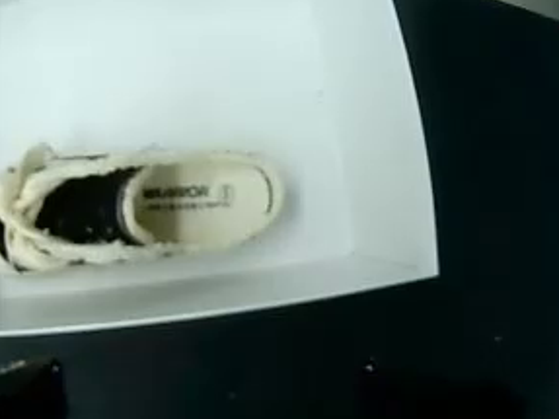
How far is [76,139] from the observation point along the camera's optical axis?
31.7 cm

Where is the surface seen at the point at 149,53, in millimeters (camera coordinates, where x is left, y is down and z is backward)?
(110, -138, -329)

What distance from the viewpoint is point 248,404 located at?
13.40 inches

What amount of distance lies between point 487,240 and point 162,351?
0.334 meters

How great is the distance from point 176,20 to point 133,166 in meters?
0.156

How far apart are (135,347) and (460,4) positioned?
48.7cm

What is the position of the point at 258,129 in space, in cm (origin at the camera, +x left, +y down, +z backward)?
(1.7, -6.7, -34.4)

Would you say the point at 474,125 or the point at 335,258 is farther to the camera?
the point at 474,125

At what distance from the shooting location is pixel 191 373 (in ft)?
1.091

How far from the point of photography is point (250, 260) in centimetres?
33.9

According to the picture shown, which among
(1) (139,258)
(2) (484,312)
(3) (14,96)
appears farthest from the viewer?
(2) (484,312)

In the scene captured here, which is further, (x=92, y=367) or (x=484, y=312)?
(x=484, y=312)

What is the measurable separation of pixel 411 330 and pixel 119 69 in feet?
1.174

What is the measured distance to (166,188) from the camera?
1.006 feet

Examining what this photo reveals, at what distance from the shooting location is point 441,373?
1.232 feet

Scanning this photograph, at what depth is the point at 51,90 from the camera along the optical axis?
1.027ft

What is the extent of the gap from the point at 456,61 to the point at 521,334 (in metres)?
0.303

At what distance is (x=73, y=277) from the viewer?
312 mm

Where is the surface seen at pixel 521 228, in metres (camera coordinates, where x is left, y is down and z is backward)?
(-0.268, 0.018, -0.397)

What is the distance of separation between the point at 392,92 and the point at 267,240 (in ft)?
0.529

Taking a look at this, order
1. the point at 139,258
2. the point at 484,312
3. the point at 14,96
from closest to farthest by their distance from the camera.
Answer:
the point at 139,258 < the point at 14,96 < the point at 484,312

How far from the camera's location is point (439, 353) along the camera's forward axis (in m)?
0.375

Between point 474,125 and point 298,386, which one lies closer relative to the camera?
point 298,386
